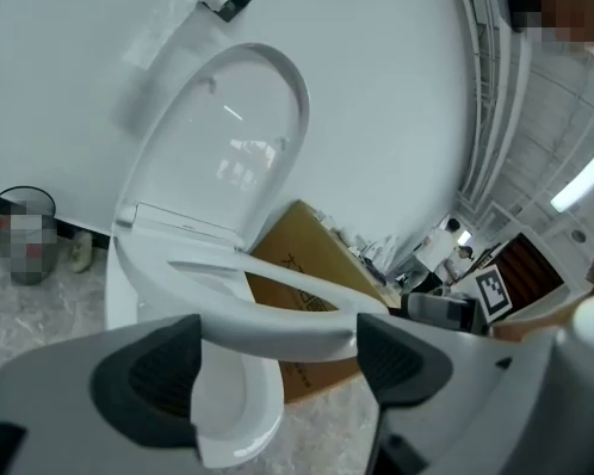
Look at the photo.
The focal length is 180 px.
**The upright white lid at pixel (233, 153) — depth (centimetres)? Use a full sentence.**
Relative to the camera, the upright white lid at pixel (233, 153) sits at a depth of 42 centimetres.

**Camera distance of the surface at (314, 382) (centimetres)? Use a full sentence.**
From the lens, the surface at (314, 382) is about 63 centimetres away.

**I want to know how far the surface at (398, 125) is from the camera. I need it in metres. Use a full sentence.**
Relative to the camera, the surface at (398, 125) sits at a depth of 0.95 metres.

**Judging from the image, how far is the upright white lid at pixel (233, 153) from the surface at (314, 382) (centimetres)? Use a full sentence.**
Between the upright white lid at pixel (233, 153) and the surface at (314, 382), the distance is 87 centimetres.

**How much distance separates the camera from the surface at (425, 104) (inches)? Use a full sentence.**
The range from the camera to the surface at (425, 104) is 36 inches.

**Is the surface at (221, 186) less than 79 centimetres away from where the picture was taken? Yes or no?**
Yes.

